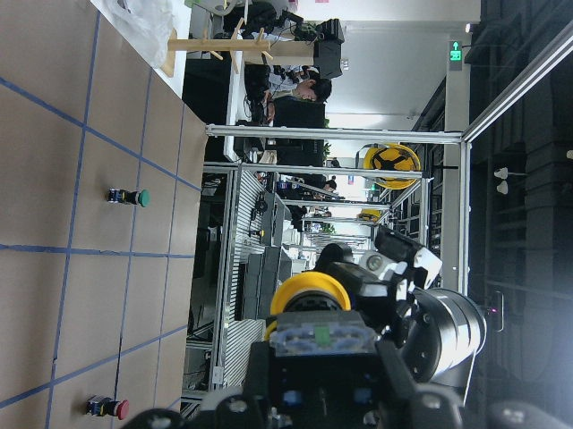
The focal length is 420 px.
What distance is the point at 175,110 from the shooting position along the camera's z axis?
1.241 m

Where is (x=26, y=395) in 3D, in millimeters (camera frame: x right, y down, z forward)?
(-434, 295, 675)

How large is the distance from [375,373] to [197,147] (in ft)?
4.585

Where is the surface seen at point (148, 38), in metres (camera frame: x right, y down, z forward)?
(-0.418, -0.506, 1.200)

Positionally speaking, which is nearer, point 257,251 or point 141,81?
point 141,81

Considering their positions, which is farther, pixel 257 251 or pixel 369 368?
pixel 257 251

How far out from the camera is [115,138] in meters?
0.914

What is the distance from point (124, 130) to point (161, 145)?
20.3 centimetres

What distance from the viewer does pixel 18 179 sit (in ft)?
2.112

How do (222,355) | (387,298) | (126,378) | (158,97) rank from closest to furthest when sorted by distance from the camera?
(387,298) → (126,378) → (158,97) → (222,355)

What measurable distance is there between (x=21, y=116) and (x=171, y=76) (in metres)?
0.878

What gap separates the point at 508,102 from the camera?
121.0 centimetres

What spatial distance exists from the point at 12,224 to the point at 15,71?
9.15 inches

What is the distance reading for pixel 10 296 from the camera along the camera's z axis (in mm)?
635

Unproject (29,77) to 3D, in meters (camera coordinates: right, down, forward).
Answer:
(-0.416, -0.216, 0.654)

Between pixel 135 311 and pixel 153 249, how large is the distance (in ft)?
0.571

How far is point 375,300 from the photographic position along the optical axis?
0.932ft

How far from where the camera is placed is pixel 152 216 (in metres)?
1.126

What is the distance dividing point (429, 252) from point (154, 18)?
122.4 cm

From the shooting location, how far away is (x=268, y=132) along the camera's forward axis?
165.5 centimetres

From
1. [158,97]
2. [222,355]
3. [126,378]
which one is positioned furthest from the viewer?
[222,355]

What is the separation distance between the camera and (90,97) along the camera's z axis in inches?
32.21
